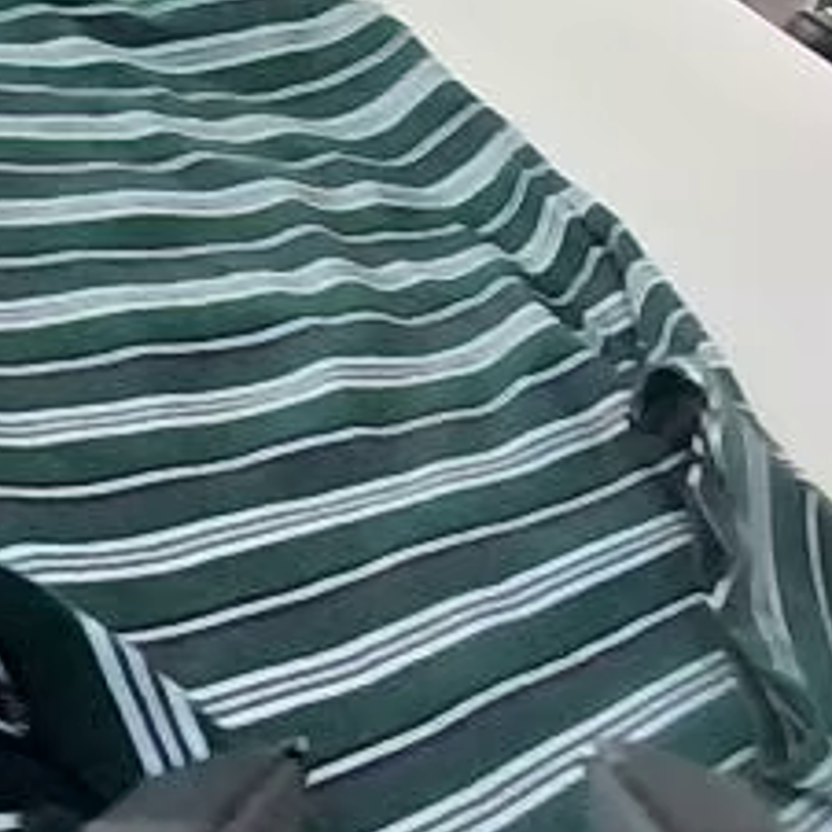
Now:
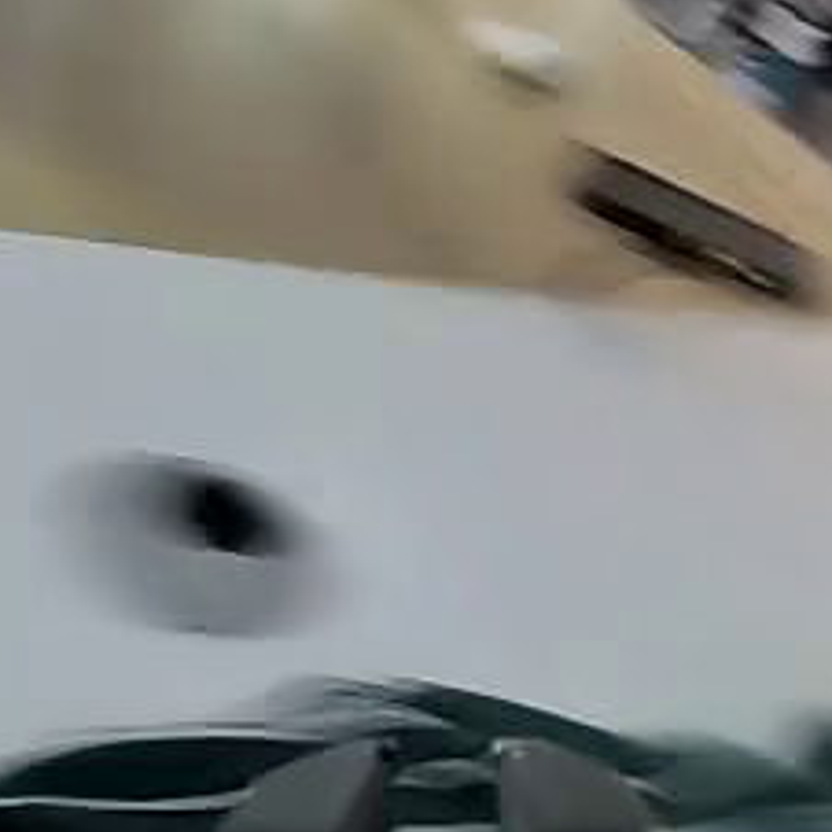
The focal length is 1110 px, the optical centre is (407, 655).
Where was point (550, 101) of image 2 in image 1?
out of view
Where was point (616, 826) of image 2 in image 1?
on the gripper
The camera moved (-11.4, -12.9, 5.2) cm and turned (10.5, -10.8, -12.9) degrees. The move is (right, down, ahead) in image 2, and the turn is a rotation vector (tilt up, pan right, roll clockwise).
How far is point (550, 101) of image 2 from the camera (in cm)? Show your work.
Match in image 1: out of view, so can't triangulate
Depth ~ 58.4 cm
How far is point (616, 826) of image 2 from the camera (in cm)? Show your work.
Match in image 1: it moves with the camera, so can't triangulate
Depth ~ 7.6 cm
